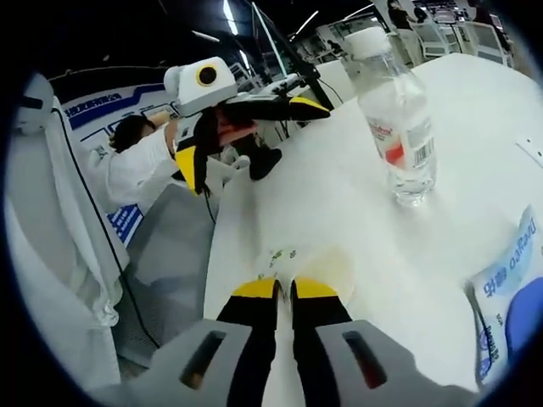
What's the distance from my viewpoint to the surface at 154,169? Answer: 254 mm.
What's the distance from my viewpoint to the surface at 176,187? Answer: 441 mm.
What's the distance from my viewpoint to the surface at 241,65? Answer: 3583 mm.
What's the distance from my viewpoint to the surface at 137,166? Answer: 242 mm.
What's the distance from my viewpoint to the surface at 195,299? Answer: 266 mm.
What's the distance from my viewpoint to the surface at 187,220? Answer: 398 mm.
